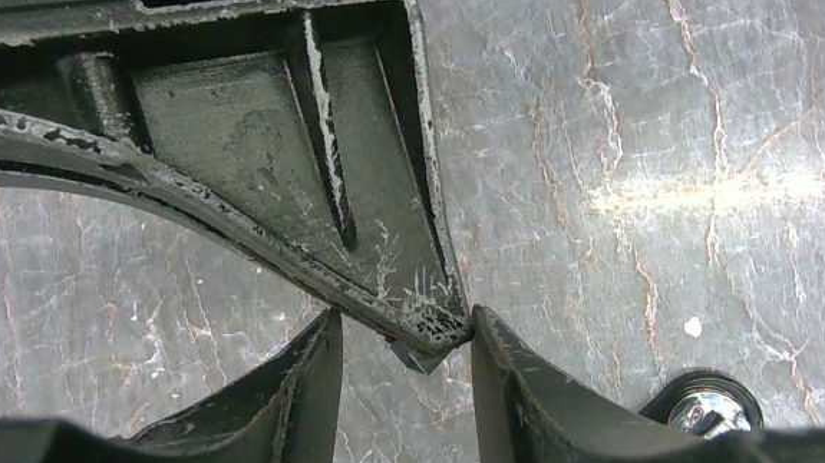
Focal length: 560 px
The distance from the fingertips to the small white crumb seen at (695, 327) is 5.4 inches.
